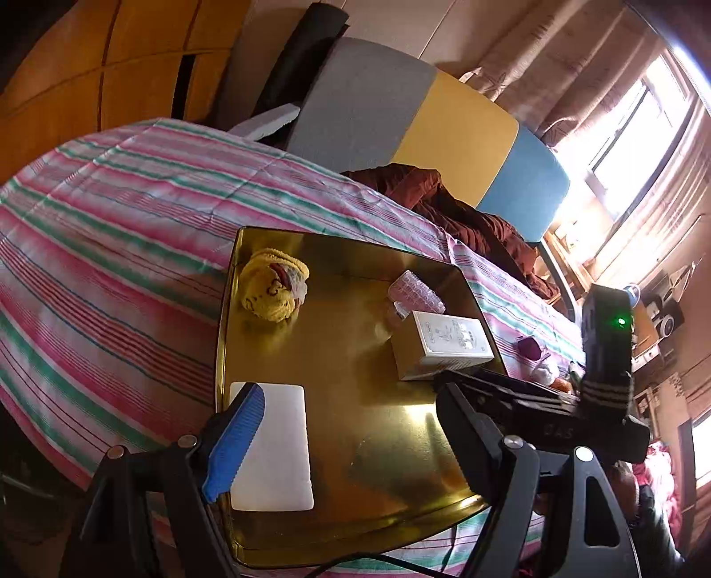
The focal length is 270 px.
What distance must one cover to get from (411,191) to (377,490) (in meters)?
0.577

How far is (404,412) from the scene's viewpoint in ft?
0.813

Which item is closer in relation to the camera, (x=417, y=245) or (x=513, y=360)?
(x=513, y=360)

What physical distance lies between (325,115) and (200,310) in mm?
881

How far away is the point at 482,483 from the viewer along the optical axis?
6.6cm

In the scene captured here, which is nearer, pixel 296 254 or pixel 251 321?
pixel 251 321

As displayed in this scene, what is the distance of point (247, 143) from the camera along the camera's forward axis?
0.443 metres

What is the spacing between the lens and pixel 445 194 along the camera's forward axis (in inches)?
24.16

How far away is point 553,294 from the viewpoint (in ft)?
2.310

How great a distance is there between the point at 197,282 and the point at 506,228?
731mm

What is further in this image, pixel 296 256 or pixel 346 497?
pixel 296 256

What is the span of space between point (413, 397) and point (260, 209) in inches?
11.91

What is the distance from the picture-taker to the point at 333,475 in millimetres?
191

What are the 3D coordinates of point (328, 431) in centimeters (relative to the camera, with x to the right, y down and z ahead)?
(-1.7, 10.0, 21.3)

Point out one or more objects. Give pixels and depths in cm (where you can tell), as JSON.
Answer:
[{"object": "gold tray", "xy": [356, 436], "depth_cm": 21.8}, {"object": "striped cover", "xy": [116, 231]}, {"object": "cream printed box", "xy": [445, 345], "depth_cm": 24.6}, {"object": "white flat block", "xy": [271, 449], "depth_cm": 16.7}, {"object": "pink ridged case", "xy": [416, 291], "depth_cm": 30.3}, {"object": "yellow knitted toy", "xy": [273, 285], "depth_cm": 21.3}]

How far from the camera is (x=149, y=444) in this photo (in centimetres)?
14.6

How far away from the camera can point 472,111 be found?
2.350 ft

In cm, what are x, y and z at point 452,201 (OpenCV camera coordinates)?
(25.7, -27.2, 60.9)
